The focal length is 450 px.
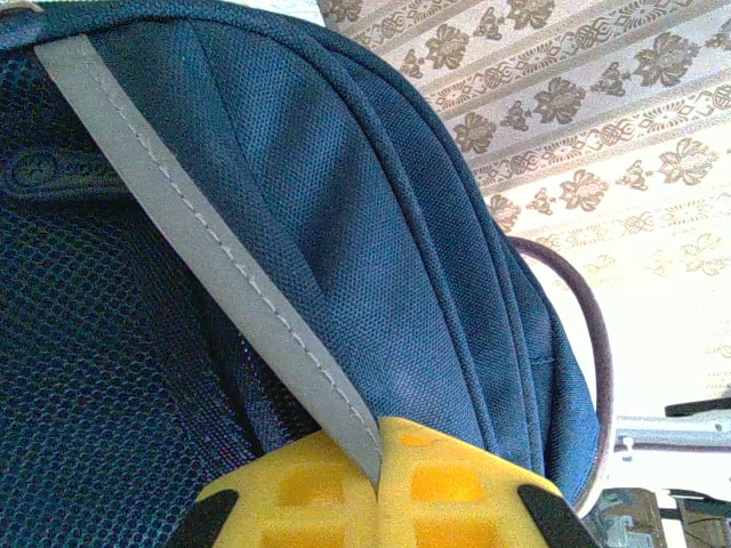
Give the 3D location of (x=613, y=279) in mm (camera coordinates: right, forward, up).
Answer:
(395, 714, -7)

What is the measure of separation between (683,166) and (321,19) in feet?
1.91

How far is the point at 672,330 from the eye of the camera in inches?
27.73

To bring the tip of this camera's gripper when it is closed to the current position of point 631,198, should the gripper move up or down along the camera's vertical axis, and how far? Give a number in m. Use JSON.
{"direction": "up", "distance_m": 0.149}

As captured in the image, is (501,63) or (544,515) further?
(501,63)

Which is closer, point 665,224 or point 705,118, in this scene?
point 705,118

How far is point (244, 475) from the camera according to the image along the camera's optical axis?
6.8 centimetres

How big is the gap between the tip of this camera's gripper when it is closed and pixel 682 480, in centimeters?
32.5

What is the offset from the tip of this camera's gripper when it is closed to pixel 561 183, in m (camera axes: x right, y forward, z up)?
(0.300, 0.602, 0.178)

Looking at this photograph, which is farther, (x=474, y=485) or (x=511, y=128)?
(x=511, y=128)

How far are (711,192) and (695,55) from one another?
0.18 metres

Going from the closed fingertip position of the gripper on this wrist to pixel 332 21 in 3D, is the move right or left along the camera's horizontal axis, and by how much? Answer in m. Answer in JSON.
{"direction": "left", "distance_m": 0.064}

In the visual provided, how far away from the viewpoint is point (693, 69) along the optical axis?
0.57 meters

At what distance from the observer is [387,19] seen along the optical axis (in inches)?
28.64

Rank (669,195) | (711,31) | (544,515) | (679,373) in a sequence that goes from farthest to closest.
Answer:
1. (679,373)
2. (669,195)
3. (711,31)
4. (544,515)

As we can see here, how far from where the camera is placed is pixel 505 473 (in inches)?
2.63

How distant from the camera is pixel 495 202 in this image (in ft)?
2.47

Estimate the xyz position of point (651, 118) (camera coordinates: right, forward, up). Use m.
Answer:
(0.393, 0.614, 0.218)

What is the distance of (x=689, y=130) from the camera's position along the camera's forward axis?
60.1 cm

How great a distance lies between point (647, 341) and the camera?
0.73 meters

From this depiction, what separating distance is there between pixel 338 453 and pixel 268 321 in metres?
0.03

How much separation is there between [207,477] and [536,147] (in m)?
0.71

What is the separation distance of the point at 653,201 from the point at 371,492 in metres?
0.73

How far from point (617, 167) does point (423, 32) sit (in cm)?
36.7

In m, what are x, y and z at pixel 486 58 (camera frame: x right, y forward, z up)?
(0.179, 0.679, 0.332)

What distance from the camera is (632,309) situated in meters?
0.72

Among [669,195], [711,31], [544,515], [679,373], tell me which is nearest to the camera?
[544,515]
